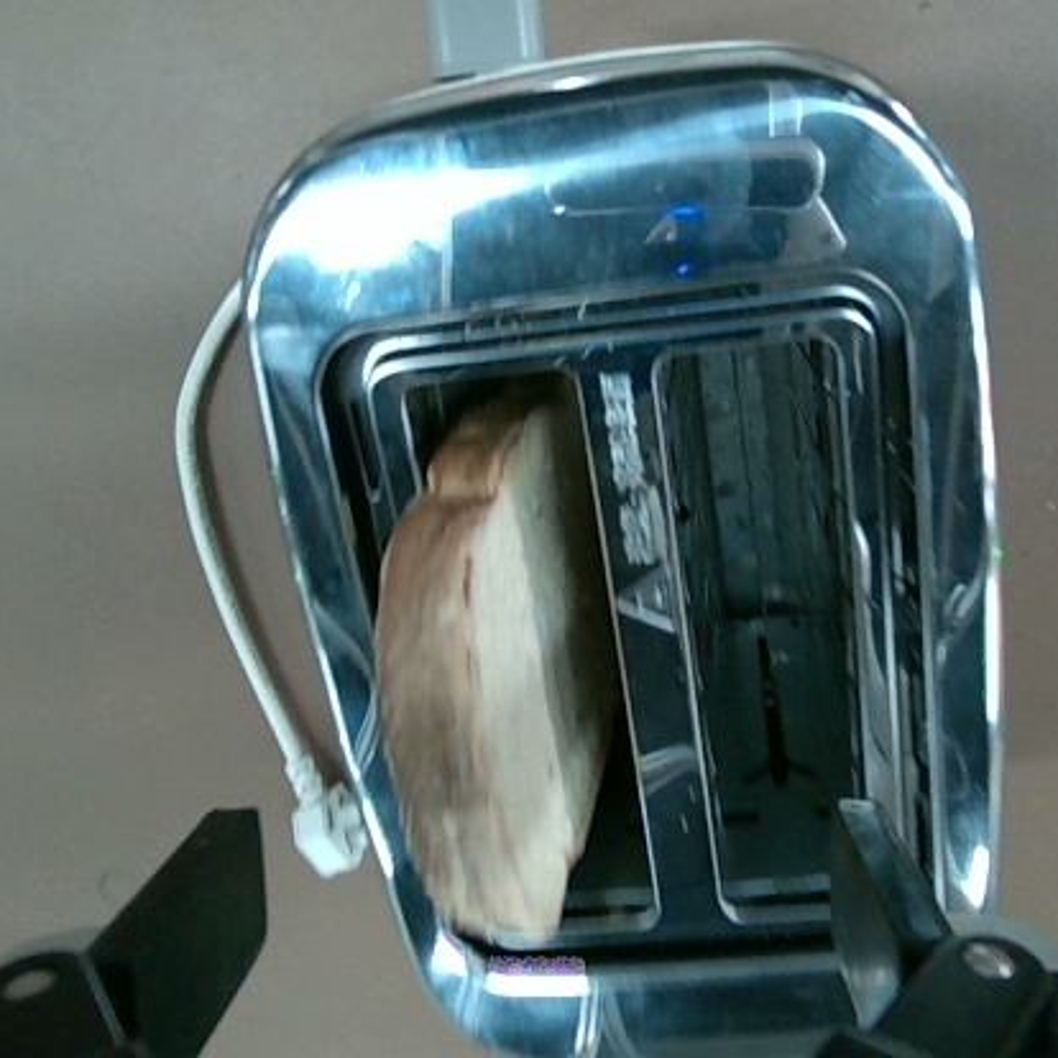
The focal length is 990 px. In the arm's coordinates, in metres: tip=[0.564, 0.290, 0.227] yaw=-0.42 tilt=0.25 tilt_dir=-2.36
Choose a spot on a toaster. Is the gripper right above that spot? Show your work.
Toaster: at (913, 341)
Going straight down, the gripper lands at: (595, 635)
Error right in the picture ≈ 0.064 m
Error up in the picture ≈ 0.071 m
Picture right, in the arm's axes = (cos(yaw), sin(yaw)) = (cos(-0.42), sin(-0.42)) = (0.913, -0.408)
Picture up, in the arm's axes = (-sin(yaw), cos(yaw)) = (0.408, 0.913)
Move = error right × picture right + error up × picture up = 0.064 × (0.913, -0.408) + 0.071 × (0.408, 0.913) = (0.087, 0.039) m
Target = tip + move = (0.564, 0.290) + (0.087, 0.039) = (0.651, 0.329) m
Distance to move = √(0.087² + 0.039²) = 0.095 m
Lined up (within 0.02 m)? 0.095 ≥ 0.02, so no
